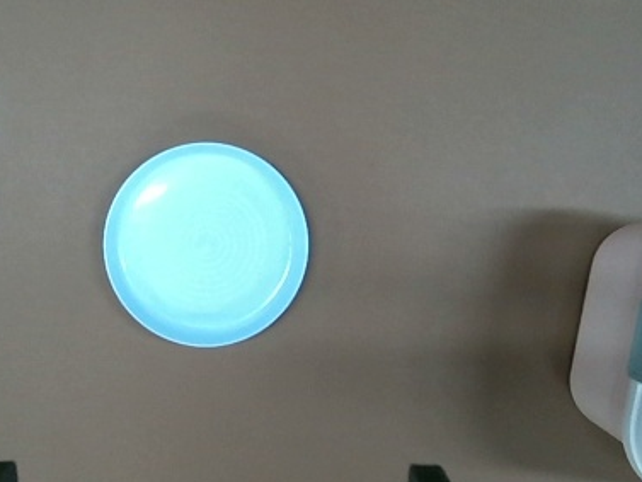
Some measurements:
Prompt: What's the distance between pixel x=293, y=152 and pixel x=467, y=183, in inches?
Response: 6.6 inches

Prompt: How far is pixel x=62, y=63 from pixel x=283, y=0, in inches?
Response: 8.3 inches

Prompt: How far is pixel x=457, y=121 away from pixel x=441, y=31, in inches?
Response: 3.4 inches

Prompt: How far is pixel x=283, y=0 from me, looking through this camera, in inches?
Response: 24.1 inches

